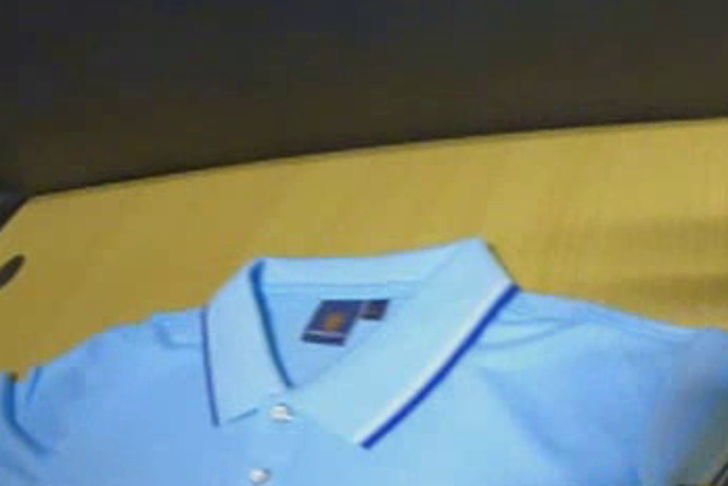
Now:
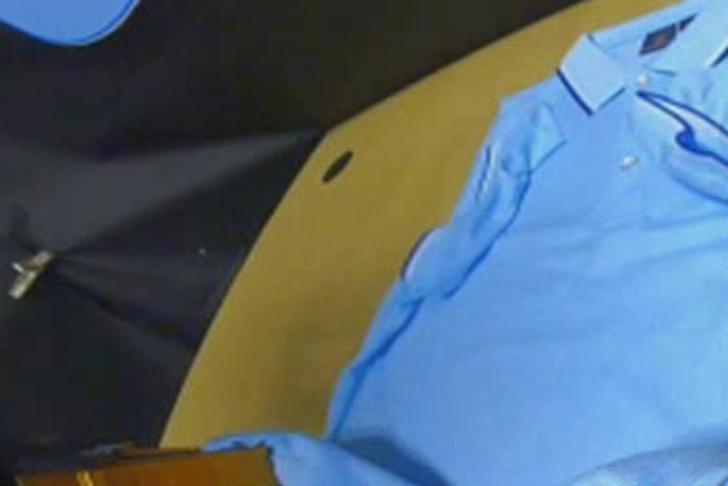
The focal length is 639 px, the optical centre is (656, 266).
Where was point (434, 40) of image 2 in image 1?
[134, 155]
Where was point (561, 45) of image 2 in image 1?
[240, 234]
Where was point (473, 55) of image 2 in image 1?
[173, 182]
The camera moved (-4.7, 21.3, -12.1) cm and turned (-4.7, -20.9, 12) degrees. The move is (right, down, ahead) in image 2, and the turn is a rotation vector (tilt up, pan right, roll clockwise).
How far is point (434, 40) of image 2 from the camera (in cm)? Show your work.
In image 1: (134, 155)
Lens distortion: too large to triangulate
Depth ≈ 61.1 cm
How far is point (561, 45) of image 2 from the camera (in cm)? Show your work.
In image 1: (240, 234)
Lens distortion: too large to triangulate
Depth ≈ 53.2 cm
